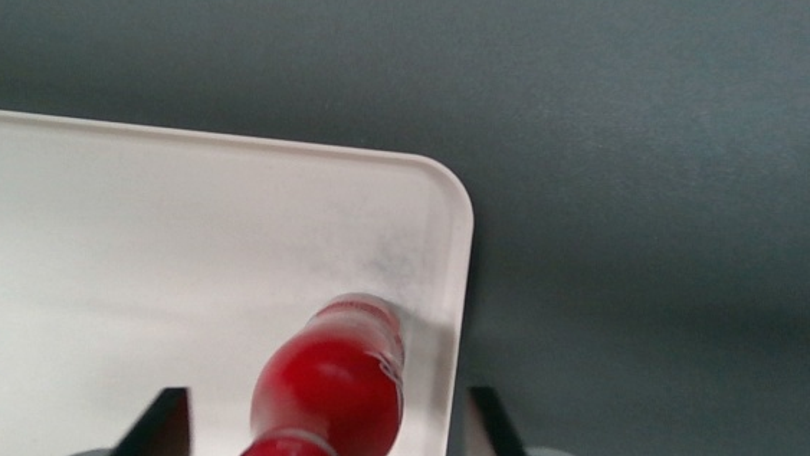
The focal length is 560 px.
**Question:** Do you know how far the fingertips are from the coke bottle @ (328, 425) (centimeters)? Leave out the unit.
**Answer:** 0.6

